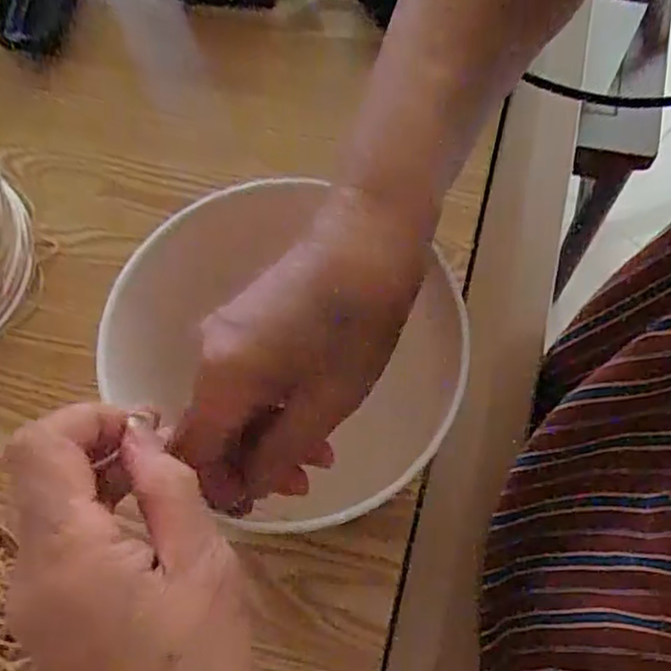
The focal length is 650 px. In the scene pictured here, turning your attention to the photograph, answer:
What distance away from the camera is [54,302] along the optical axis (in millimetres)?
459

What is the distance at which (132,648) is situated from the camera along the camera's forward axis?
0.592 ft

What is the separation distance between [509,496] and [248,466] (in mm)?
172

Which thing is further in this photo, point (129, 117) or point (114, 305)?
point (129, 117)

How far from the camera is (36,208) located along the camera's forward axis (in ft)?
1.59

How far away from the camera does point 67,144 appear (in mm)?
514

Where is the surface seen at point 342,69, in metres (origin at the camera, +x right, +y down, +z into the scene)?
(0.007, -0.188, 0.512)

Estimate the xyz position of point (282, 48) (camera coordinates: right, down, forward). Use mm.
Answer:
(-36, -202, 514)

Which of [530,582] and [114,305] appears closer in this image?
[114,305]

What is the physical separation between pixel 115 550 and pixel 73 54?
449 millimetres

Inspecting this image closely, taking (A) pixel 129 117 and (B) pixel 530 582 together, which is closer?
(B) pixel 530 582

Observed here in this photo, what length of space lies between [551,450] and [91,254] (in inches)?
13.17

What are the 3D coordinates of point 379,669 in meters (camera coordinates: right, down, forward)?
(0.026, 0.196, 0.350)

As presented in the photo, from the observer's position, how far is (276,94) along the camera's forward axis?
0.51 meters

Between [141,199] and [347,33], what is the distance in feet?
0.64

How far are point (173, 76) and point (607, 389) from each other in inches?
14.98

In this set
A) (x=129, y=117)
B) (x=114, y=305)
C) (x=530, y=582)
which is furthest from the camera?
(x=129, y=117)

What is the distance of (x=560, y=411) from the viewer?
0.34 meters

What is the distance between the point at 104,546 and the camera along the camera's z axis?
0.604 ft

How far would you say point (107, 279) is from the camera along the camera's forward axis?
0.46m

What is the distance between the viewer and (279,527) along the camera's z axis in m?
0.26

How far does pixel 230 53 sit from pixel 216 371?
35.1cm

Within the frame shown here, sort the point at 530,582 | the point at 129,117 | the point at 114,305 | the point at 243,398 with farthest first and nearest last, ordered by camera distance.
the point at 129,117 > the point at 530,582 > the point at 114,305 > the point at 243,398
